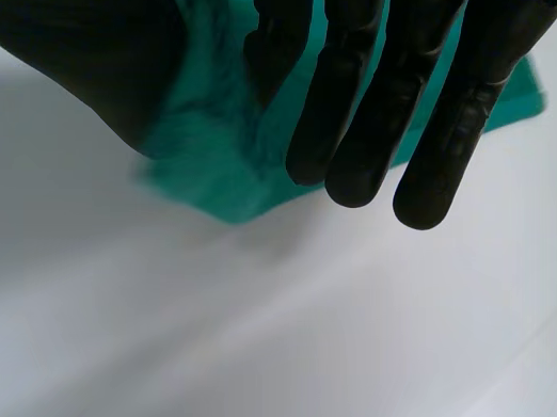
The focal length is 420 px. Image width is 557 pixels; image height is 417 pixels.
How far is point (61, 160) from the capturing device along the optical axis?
19.1 centimetres

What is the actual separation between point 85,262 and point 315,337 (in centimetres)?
12.9

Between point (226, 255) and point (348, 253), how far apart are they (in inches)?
2.99

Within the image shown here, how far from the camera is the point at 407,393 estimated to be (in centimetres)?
27.2

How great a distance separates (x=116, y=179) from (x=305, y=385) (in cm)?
15.2

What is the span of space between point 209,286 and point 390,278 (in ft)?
0.39

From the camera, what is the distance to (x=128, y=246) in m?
0.20

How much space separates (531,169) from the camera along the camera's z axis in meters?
0.34

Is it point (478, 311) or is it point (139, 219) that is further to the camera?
point (478, 311)

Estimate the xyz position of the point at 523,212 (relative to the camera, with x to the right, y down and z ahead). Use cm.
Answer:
(19.6, 0.3, 32.8)

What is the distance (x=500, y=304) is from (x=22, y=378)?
12.27 inches

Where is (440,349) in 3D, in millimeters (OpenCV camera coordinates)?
(112, 98, 285)

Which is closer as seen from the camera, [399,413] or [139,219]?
[139,219]

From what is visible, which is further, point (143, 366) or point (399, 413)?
point (399, 413)

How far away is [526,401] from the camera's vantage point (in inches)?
12.88

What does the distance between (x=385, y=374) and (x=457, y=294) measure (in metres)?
0.08

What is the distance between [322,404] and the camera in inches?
9.62

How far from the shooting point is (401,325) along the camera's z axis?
270 mm

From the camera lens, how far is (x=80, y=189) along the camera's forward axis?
0.19m

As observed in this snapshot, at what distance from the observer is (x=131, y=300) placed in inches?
7.86

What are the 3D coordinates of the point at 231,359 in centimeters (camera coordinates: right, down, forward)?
(-2.5, 8.0, 22.0)
